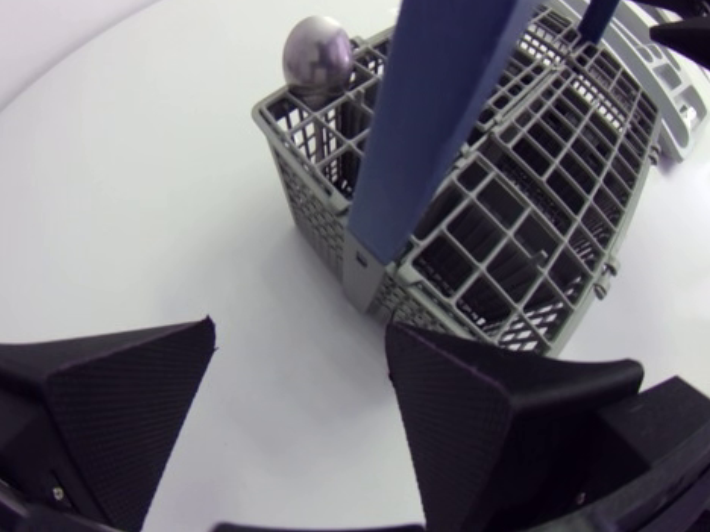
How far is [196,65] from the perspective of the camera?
0.284 meters

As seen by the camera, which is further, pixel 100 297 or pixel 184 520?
pixel 100 297

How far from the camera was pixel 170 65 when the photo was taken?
28.5 centimetres

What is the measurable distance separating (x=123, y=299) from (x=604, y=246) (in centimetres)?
29.5

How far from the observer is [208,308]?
21.8cm

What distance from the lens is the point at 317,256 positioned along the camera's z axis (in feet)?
0.763

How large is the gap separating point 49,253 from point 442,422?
1.095 ft

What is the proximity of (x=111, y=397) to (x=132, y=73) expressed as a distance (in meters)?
0.392

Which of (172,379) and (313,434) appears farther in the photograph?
(313,434)

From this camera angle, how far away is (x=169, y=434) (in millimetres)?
74

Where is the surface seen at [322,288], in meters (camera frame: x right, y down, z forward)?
(-0.021, 0.015, 0.227)

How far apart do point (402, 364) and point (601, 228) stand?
10.3cm

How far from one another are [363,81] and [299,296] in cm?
14.0

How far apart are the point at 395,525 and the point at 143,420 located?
201mm

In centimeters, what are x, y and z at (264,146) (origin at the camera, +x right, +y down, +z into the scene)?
(-7.1, -9.6, 25.7)

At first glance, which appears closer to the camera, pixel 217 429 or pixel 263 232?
pixel 217 429

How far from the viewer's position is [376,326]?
0.221 metres

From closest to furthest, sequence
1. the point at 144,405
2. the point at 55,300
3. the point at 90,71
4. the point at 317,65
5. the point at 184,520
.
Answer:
the point at 144,405 → the point at 317,65 → the point at 184,520 → the point at 55,300 → the point at 90,71

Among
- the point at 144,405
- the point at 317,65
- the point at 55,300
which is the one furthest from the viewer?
the point at 55,300

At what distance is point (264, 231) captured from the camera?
23.6 cm

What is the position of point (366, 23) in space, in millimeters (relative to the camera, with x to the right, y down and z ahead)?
(19, -265, 310)

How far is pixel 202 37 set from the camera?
0.300 metres

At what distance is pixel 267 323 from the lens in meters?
0.218
